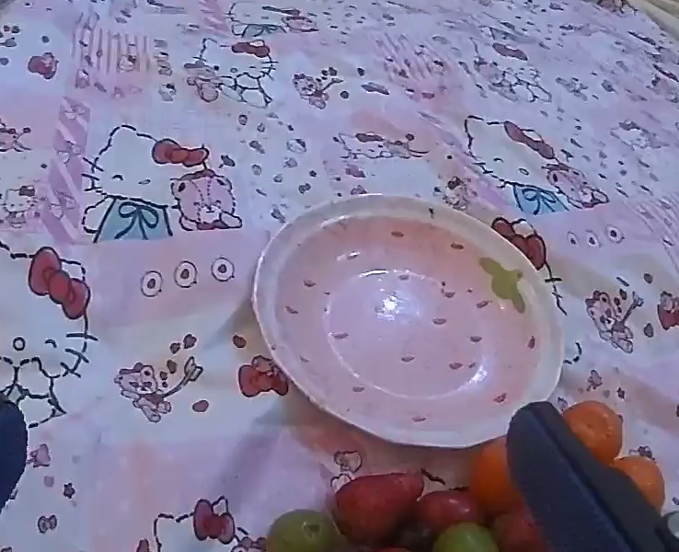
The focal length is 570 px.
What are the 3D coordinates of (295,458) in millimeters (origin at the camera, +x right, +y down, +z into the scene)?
(-21, 94, 280)

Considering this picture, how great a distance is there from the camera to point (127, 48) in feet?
1.653

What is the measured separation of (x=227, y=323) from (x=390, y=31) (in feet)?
1.536

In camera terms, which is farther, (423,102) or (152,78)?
(423,102)

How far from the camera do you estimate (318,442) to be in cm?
28.9

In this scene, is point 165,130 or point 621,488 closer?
point 621,488

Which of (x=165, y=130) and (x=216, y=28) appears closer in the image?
(x=165, y=130)

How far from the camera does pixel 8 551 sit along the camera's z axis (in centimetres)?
19.9

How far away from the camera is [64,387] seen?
10.87 inches

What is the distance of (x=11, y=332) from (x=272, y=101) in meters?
0.327

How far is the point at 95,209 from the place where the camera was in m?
0.356

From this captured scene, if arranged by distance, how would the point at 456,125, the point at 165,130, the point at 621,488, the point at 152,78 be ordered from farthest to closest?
the point at 456,125
the point at 152,78
the point at 165,130
the point at 621,488

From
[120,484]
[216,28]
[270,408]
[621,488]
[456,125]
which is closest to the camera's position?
[621,488]

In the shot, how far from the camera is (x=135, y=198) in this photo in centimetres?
36.8

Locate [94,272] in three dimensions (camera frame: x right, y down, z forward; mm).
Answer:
(-150, -1, 326)

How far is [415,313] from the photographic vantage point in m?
0.373

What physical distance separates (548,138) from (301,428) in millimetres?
390

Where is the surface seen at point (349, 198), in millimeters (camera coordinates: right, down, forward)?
(7, -55, 399)

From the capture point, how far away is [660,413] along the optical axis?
1.048 ft

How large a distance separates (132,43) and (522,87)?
42.8cm

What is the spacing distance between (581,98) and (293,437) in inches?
21.02

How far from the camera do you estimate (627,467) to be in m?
0.265

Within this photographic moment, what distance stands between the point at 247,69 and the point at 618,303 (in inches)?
15.90
